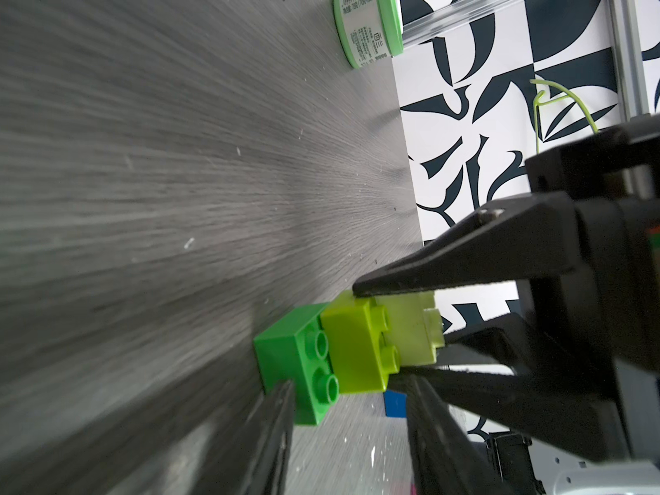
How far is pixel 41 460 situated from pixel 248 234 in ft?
0.204

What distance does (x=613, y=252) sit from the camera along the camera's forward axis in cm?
6.9

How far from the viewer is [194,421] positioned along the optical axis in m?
0.070

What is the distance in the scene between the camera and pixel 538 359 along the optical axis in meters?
0.099

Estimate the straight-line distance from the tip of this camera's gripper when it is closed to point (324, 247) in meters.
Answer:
0.069

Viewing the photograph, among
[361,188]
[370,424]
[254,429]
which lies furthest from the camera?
[361,188]

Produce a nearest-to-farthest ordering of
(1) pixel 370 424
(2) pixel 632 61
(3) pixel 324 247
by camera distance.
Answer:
1. (3) pixel 324 247
2. (1) pixel 370 424
3. (2) pixel 632 61

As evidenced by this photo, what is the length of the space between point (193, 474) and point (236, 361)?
0.98 inches

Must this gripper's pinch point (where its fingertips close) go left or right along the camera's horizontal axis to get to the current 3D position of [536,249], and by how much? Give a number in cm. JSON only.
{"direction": "right", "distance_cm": 5.3}

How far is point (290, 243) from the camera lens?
11.8 centimetres

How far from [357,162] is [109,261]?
0.194 m

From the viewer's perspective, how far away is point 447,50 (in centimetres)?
61.0

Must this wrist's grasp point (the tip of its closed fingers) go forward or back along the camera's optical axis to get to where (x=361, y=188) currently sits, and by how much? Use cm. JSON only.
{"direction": "forward", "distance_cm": 12.9}

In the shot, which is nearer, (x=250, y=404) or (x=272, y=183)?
(x=250, y=404)

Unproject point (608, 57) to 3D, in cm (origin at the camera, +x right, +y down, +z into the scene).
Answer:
(55.3, -35.3, 50.2)

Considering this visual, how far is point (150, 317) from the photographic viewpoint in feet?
0.209

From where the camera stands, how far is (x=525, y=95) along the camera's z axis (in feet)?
1.858

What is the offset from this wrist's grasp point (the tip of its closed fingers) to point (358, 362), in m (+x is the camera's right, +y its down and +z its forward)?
(0.005, -0.008, 0.004)

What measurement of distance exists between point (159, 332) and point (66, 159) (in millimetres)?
37

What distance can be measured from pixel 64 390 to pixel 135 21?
76mm

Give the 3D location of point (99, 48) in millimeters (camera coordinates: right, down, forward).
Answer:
(-48, -39, 60)

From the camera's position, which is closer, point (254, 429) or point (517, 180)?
point (254, 429)

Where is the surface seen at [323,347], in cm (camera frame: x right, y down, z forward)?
(-0.2, 3.2, 9.7)

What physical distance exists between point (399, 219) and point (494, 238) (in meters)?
0.294

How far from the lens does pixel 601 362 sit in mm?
81

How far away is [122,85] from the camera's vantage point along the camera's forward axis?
63 mm
